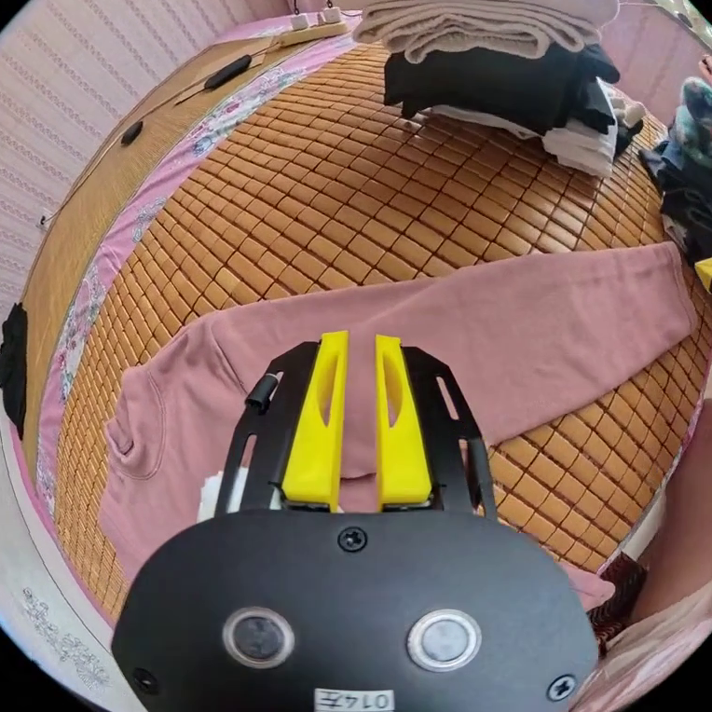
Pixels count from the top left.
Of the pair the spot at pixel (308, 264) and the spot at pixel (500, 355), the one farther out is the spot at pixel (308, 264).
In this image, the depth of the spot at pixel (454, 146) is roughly 0.261 m.
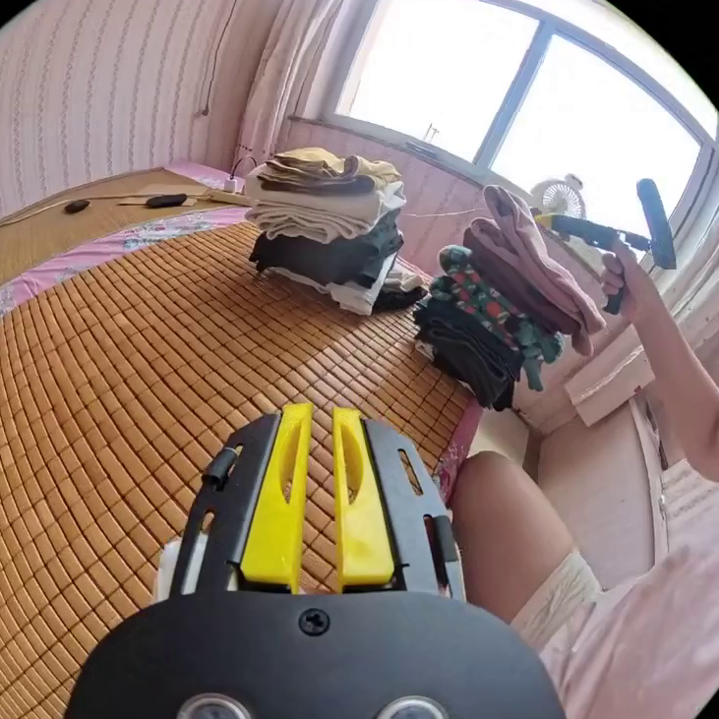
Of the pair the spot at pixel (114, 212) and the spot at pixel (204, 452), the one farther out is the spot at pixel (114, 212).
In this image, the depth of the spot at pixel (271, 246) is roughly 0.580 m.
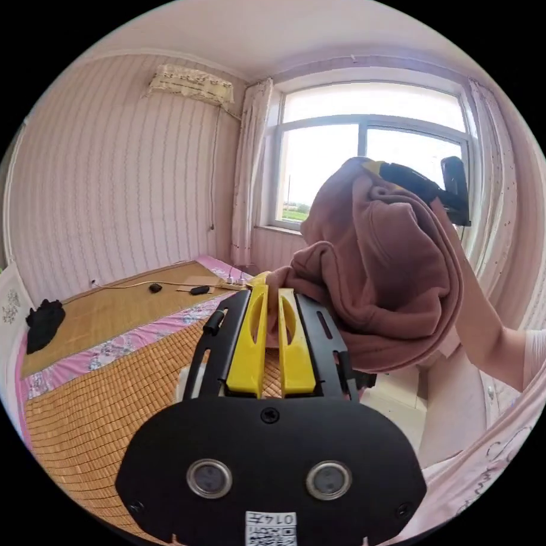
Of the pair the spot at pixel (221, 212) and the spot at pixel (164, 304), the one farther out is the spot at pixel (221, 212).
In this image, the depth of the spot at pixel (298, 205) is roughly 1.858 m.
